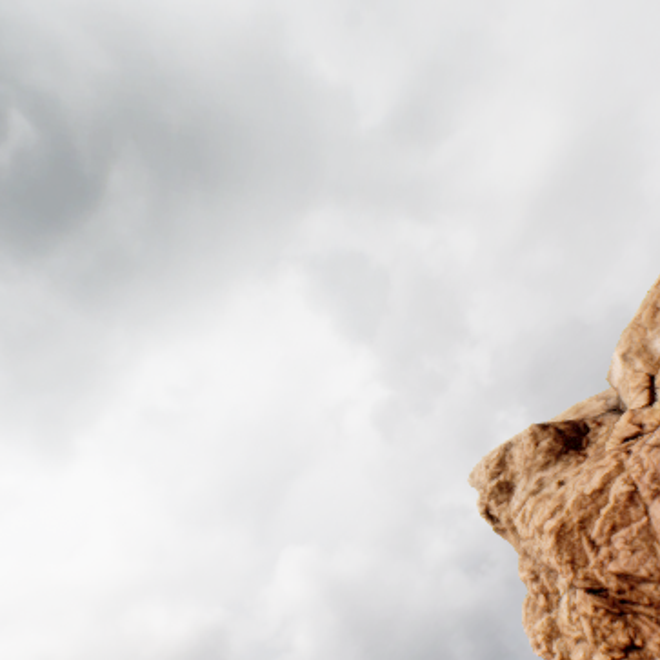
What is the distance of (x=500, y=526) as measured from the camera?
134ft

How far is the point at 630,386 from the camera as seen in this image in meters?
37.3

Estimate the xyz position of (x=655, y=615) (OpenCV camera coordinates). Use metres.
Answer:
(14.85, 12.82, 24.57)

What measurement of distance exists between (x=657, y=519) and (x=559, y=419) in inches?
825

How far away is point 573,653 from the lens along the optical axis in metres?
29.3

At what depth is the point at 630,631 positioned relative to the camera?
25.4m

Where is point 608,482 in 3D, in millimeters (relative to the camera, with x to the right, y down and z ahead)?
(13951, 7600, 27503)

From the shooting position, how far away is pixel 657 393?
34.2 metres

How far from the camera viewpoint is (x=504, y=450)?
141 feet

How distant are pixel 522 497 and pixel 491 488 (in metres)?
3.22

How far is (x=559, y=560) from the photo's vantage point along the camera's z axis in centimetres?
2745

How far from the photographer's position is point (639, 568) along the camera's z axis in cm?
2473

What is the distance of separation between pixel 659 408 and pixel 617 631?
12.9m

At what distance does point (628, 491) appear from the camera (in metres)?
26.6

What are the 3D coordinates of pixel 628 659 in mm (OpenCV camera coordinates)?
(14242, 15404, 25481)
